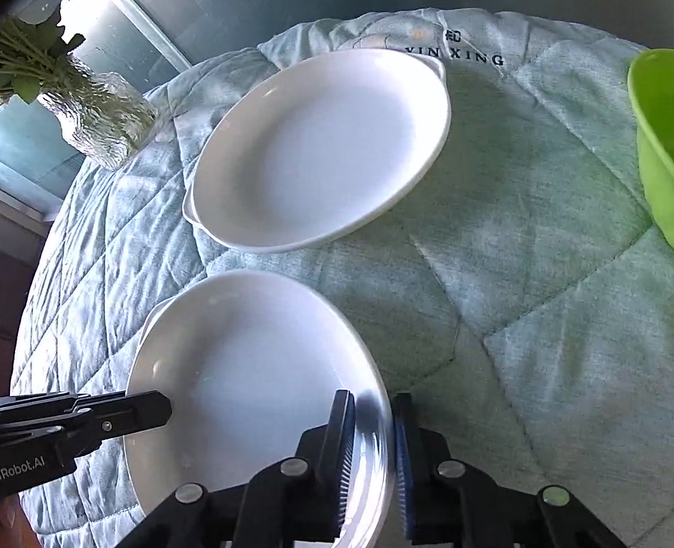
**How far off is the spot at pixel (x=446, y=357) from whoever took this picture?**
approx. 5.2 in

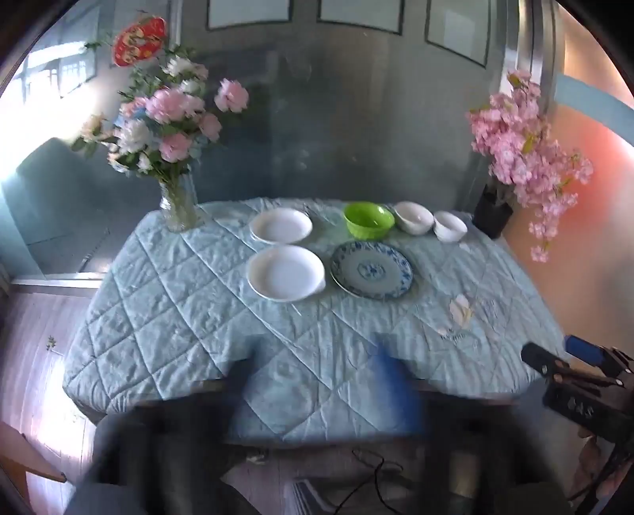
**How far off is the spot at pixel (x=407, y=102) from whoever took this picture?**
approx. 22.3 in

